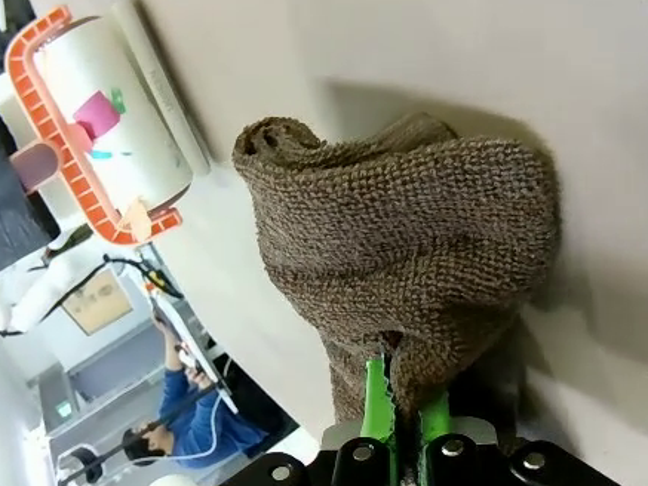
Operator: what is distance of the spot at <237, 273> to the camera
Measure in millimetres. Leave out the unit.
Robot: 399
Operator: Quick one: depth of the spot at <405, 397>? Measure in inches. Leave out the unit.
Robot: 5
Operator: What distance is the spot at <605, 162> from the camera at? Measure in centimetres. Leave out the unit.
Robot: 9
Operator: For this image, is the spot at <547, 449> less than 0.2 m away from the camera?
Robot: yes
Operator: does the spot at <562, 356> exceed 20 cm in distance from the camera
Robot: no
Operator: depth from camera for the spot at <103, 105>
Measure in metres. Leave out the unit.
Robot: 0.23
